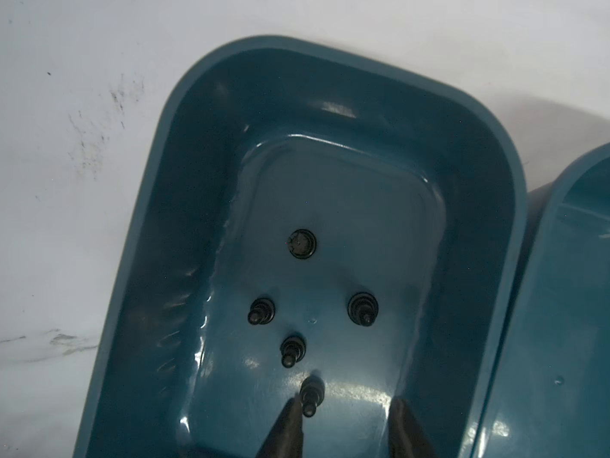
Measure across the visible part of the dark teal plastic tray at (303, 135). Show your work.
Actual span ≈ 16.4 cm
Edge pixels: (121, 263), (495, 351)
Apparent span = √((495 - 121)² + (351 - 263)²) = 384 px
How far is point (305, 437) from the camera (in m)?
0.188
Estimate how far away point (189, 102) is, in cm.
12.7
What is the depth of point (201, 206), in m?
0.160
